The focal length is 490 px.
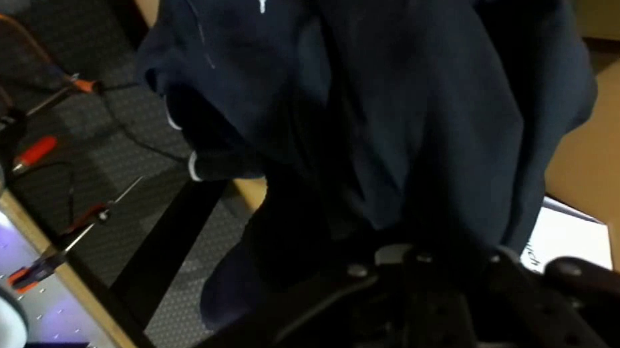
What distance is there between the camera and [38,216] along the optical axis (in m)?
0.72

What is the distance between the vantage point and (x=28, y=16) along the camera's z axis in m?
1.34

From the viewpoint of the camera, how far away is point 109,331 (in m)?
0.75

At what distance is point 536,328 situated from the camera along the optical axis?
9.0cm

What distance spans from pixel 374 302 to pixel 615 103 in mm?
479

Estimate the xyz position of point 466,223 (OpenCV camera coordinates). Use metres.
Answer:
(0.042, 0.013, 0.130)

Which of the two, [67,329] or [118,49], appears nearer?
[67,329]

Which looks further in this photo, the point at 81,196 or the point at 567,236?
the point at 81,196

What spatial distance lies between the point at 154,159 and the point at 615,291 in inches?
58.47

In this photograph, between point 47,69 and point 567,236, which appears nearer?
point 567,236

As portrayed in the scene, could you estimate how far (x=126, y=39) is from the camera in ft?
4.33

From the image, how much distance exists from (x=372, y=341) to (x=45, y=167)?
59.64 inches

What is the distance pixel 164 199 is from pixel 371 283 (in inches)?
59.59

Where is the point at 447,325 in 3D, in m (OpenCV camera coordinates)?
(0.026, 0.029, 0.092)

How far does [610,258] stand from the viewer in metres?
0.58

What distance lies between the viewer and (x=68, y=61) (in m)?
1.38

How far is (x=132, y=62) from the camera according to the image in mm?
1344
